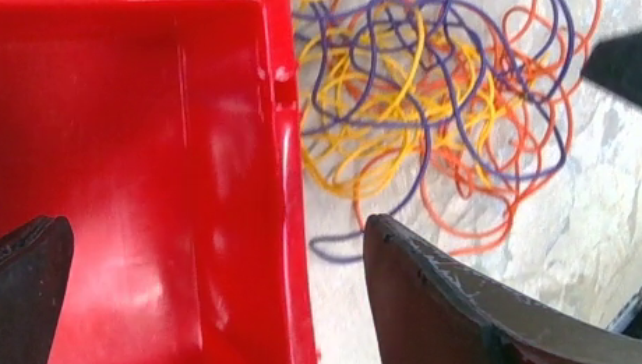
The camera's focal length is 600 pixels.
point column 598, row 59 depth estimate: 17.7 cm
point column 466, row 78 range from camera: 30.0 cm
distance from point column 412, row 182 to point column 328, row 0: 9.4 cm
